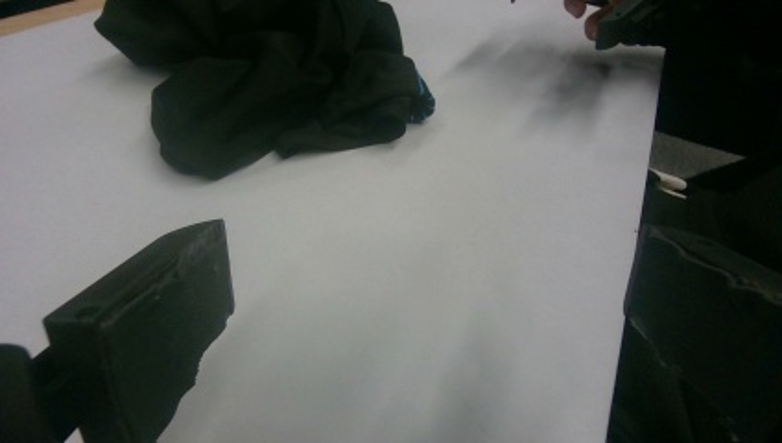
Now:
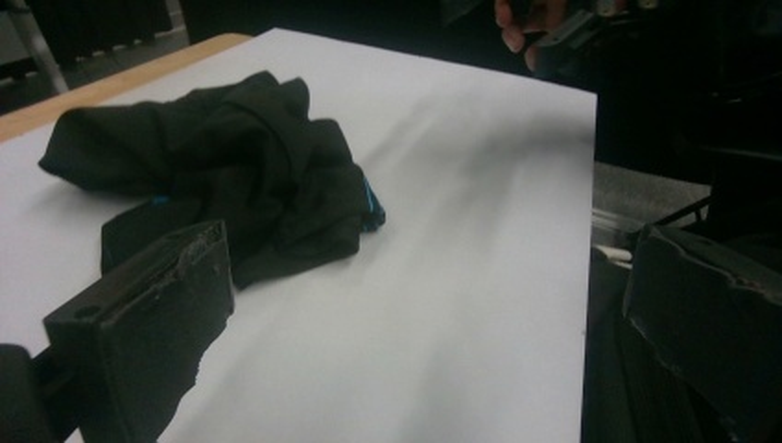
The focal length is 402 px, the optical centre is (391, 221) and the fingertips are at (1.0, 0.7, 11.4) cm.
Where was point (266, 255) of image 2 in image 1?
[312, 129]
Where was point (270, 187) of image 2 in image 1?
[321, 51]
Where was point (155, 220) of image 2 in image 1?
[205, 77]
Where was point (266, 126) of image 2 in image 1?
out of view
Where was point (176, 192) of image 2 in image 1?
[225, 52]
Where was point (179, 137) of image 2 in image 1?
[232, 0]
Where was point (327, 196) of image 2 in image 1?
[377, 76]
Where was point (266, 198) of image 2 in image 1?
[317, 63]
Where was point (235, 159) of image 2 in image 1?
[288, 22]
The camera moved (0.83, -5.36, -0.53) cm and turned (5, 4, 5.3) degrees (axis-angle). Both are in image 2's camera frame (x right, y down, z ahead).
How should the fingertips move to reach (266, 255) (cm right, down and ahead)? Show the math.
In image 1: (312, 129)
Lens distortion: small
Corrected for the turn = (312, 129) rotated by (-5, -4, -5.3) degrees = (277, 173)
Shift in y = 173 - 255 = -82 px
Pixels from centre = 173 - 221 = -48 px
Depth = (focal length · move down - pixels from centre · move ahead) / shift = (402 · (-5.36) - (-48) · (-0.53)) / (-82) = (-2154.72 - 25.44) / (-82) = -2180.16 / (-82) = 26.6 cm
Right of the camera = (x - centre x) · depth / focal length = (266 - 391) · 26.6 / 402 = -8.3 cm
Down from the camera = (y - centre y) · depth / focal length = (255 - 221) · 26.6 / 402 = 2.2 cm
Offset = (right, down, depth) - fingertips = (-8.3, 2.2, 26.6) - (1.0, 0.7, 11.4) = (-9.3, 1.5, 15.2) cm
Between the fingers? no
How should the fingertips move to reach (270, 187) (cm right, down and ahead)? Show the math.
In image 1: (321, 51)
Lens distortion: small
Corrected for the turn = (321, 51) rotated by (-5, -4, -5.3) degrees = (281, 97)
Shift in y = 97 - 187 = -90 px
Pixels from centre = 97 - 221 = -124 px
Depth = (focal length · move down - pixels from centre · move ahead) / shift = (402 · (-5.36) - (-124) · (-0.53)) / (-90) = (-2154.72 - 65.72) / (-90) = -2220.44 / (-90) = 24.7 cm
Right of the camera = (x - centre x) · depth / focal length = (270 - 391) · 24.7 / 402 = -7.4 cm
Down from the camera = (y - centre y) · depth / focal length = (187 - 221) · 24.7 / 402 = -2.1 cm
Offset = (right, down, depth) - fingertips = (-7.4, -2.1, 24.7) - (1.0, 0.7, 11.4) = (-8.4, -2.8, 13.3) cm
Between the fingers? no
